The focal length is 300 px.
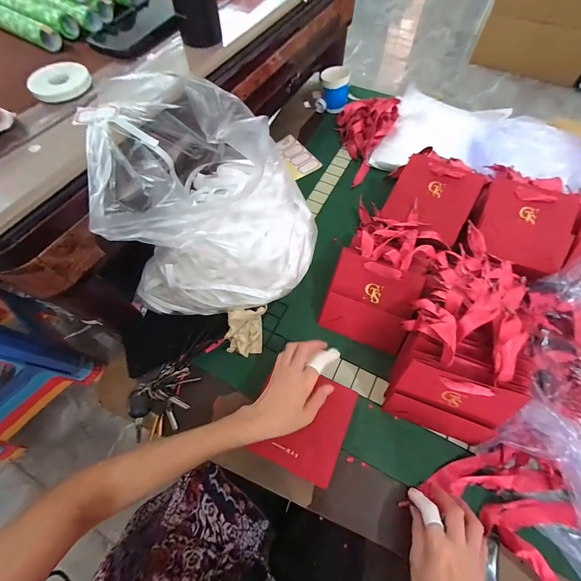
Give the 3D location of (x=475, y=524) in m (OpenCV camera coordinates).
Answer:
(0.222, 0.280, 0.353)

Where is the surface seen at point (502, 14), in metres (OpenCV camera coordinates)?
(1.124, -1.462, 1.580)

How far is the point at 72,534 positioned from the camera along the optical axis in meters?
0.295

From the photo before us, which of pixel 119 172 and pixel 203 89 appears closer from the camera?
pixel 203 89

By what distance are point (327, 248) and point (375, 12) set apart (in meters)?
2.054

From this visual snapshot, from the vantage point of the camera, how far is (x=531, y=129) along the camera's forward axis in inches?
25.43

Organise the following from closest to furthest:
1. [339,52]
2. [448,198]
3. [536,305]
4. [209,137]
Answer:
[209,137] → [536,305] → [448,198] → [339,52]

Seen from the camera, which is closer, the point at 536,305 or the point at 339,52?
the point at 536,305

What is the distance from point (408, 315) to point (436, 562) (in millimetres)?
305

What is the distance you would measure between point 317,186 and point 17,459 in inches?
45.22

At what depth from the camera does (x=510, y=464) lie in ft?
1.341

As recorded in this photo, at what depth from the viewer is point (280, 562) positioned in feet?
1.559

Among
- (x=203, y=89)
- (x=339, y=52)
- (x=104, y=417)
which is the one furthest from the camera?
(x=104, y=417)

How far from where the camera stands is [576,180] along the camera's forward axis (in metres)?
0.607

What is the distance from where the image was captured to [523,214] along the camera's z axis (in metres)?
0.517

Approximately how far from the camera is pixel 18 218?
0.323 m

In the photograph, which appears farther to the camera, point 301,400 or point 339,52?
point 339,52

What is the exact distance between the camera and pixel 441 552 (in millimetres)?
330

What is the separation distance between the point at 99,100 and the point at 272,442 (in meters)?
0.517

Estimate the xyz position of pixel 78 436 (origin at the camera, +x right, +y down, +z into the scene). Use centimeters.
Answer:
(-64.7, 44.6, 91.3)

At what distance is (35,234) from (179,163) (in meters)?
0.206

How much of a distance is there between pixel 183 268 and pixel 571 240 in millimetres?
621

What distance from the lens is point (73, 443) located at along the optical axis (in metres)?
0.907
